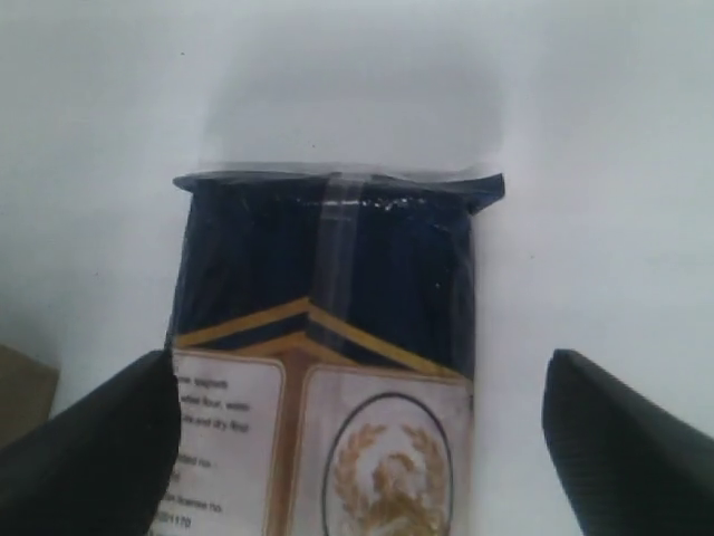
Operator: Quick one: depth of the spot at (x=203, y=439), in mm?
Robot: 142 millimetres, roughly.
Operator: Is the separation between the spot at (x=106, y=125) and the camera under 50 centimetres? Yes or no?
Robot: Yes
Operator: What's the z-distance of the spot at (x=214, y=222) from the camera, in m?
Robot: It's about 0.16 metres away.
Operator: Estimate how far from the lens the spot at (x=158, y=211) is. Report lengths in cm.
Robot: Roughly 20 centimetres from the viewpoint.
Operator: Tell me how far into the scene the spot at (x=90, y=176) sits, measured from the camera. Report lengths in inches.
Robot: The spot at (x=90, y=176) sits about 8 inches away.
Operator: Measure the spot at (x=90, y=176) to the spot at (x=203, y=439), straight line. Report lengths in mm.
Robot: Just about 119 millimetres.
